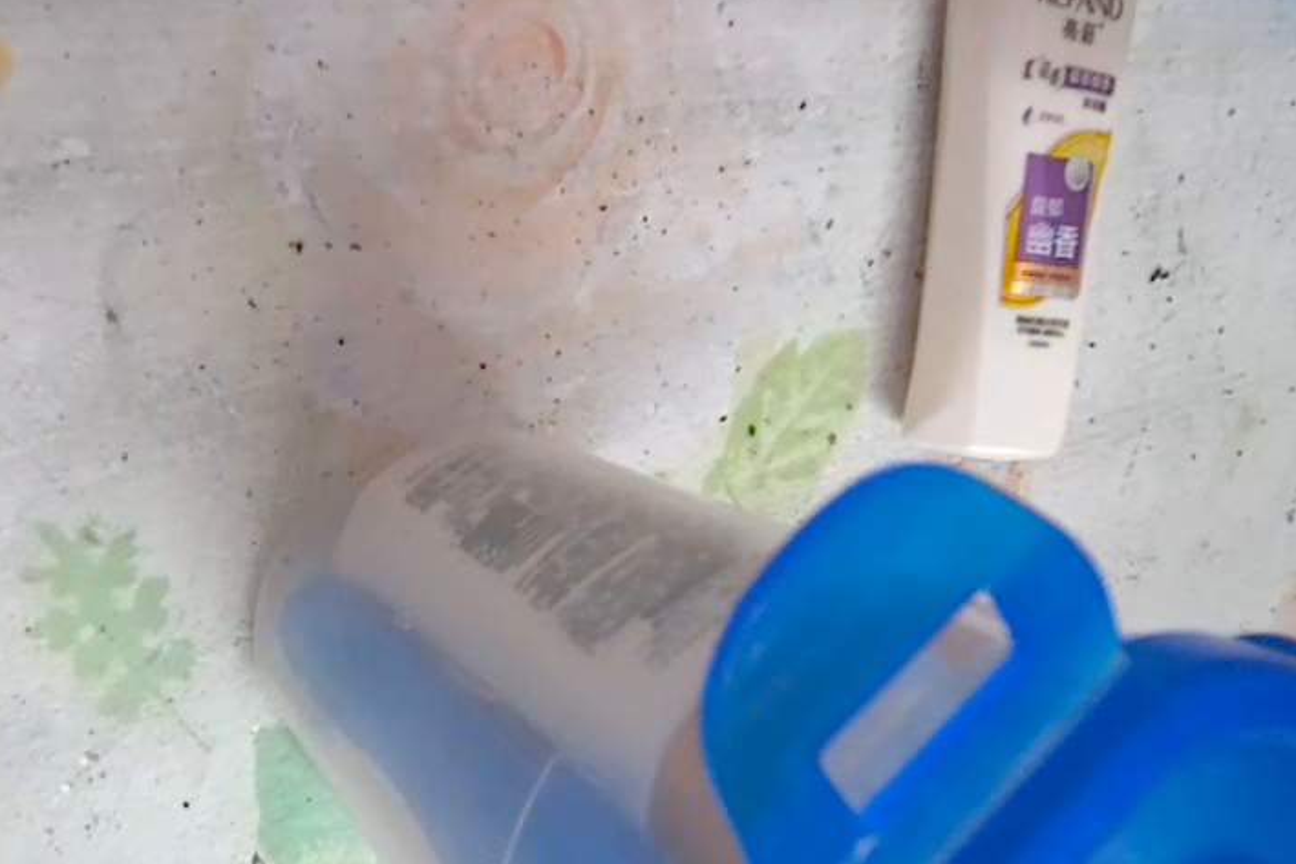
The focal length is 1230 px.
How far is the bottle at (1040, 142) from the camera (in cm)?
25.7
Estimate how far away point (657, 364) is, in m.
0.245
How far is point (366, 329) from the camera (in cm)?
21.5
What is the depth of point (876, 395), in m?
0.273
